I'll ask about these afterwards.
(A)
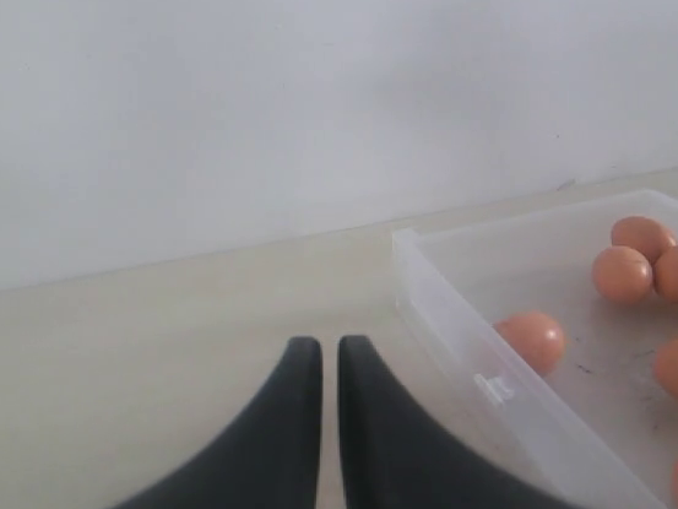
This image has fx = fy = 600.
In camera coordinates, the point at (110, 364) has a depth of 50.3 cm.
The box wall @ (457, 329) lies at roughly 43.0 cm from the camera.
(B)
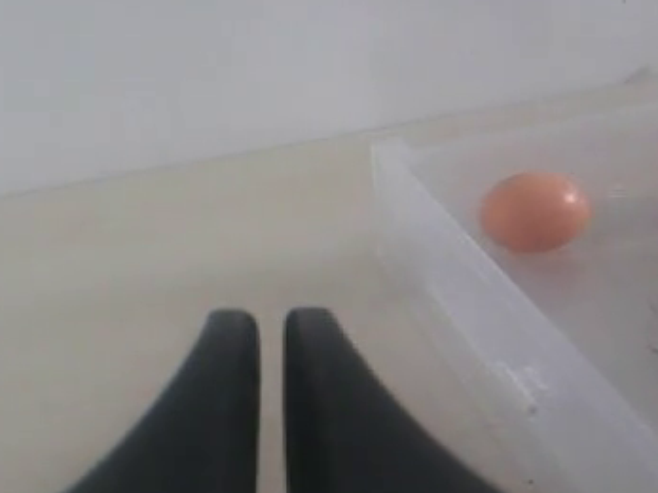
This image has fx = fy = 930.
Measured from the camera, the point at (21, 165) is 61.9 cm away.
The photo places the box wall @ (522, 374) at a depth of 38.9 cm.
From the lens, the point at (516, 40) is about 65.9 cm away.
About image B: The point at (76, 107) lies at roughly 60.5 cm from the camera.
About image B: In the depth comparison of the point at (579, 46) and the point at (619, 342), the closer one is the point at (619, 342).
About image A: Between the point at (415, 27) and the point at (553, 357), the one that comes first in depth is the point at (553, 357).
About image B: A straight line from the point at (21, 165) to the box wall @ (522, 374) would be 38.1 cm long.
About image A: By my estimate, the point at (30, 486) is 39.3 cm from the camera.
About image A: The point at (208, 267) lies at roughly 64.7 cm from the camera.
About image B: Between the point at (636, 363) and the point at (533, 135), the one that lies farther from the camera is the point at (533, 135).
